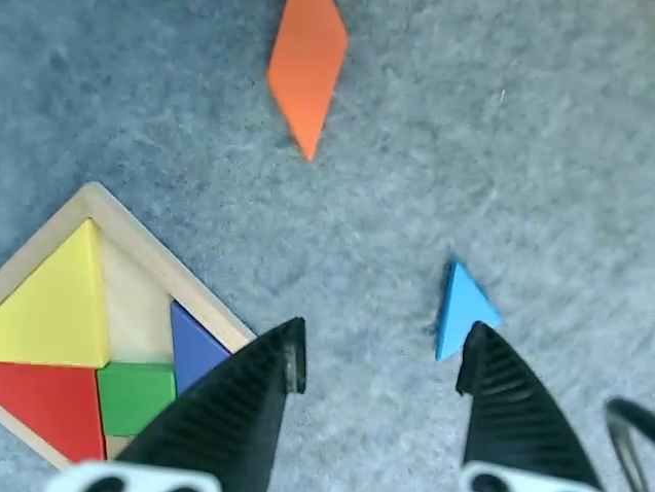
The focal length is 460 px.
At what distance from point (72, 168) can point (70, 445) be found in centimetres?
13.3

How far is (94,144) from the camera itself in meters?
0.19

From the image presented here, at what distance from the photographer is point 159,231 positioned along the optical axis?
20.4cm

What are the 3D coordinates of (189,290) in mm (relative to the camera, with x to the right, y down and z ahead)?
(-60, 19, 203)

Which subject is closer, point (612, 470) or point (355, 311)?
point (355, 311)

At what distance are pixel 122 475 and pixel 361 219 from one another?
144 mm

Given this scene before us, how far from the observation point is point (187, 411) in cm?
9.0

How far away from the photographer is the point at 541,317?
212 mm

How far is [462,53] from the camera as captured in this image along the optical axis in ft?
0.60

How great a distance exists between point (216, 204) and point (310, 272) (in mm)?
50

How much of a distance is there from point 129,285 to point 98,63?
0.303ft

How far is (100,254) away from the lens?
203mm

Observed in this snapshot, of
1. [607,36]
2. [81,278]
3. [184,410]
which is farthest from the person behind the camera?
[81,278]

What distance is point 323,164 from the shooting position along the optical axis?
0.637 ft

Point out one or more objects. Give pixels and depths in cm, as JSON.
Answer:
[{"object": "light blue triangle", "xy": [463, 302], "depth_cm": 20.1}]

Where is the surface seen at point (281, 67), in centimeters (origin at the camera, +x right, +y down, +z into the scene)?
(-1.7, -6.7, 17.5)

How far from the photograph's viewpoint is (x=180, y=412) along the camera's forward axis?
8.9cm

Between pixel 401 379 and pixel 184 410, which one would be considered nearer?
pixel 184 410
